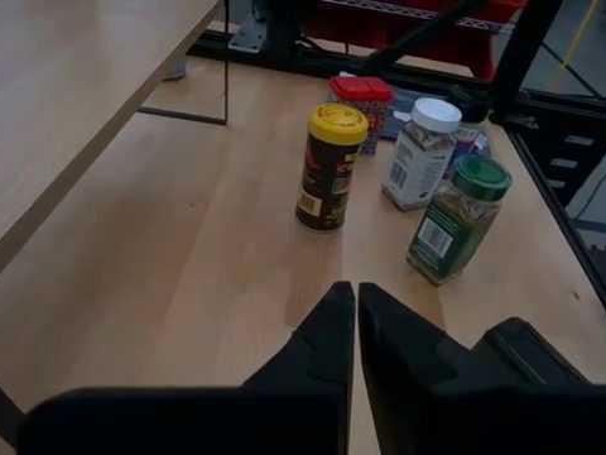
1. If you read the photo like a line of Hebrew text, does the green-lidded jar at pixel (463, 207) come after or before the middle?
before
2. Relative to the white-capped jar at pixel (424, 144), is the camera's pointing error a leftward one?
yes
